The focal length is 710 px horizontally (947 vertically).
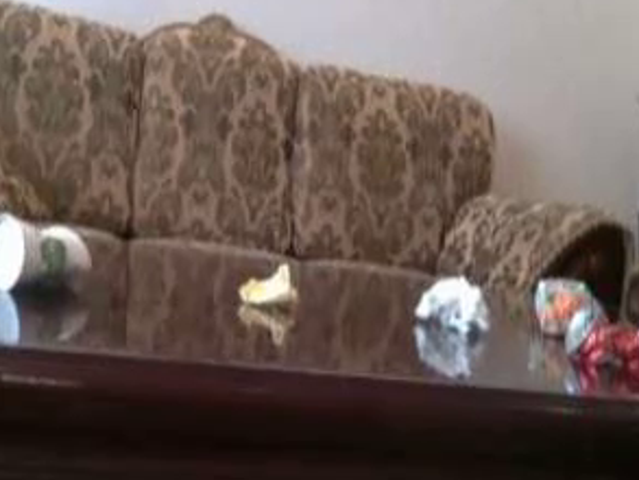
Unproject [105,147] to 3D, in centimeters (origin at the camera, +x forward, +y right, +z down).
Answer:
(223.2, -68.1, -22.2)

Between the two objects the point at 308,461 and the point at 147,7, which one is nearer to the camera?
the point at 308,461

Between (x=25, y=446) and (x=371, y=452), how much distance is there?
0.285 metres

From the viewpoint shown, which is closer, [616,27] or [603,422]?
[603,422]

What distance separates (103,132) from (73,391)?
5.996ft

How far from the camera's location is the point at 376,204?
2.475 m

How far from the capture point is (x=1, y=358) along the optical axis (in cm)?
49.7

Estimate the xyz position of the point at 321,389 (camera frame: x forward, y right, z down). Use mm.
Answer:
(577, 2, 92)

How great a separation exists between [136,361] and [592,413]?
41.3 cm

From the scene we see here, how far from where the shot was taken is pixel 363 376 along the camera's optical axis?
1.959 ft

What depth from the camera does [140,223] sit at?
2214 millimetres

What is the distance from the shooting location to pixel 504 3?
298.1 centimetres

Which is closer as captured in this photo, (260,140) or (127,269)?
(127,269)

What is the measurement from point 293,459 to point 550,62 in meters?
2.738

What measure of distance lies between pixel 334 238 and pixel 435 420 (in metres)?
1.818

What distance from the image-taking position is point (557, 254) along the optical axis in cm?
199.3

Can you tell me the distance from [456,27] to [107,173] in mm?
1487

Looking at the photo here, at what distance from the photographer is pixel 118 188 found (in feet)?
7.335

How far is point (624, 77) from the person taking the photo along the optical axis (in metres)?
3.162

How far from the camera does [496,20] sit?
2974 mm

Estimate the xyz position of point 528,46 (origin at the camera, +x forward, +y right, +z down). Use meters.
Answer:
(3.022, 0.862, -0.596)

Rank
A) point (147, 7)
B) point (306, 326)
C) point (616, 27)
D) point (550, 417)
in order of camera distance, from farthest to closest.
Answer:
1. point (616, 27)
2. point (147, 7)
3. point (306, 326)
4. point (550, 417)

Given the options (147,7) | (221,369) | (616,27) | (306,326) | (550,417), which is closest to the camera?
(221,369)
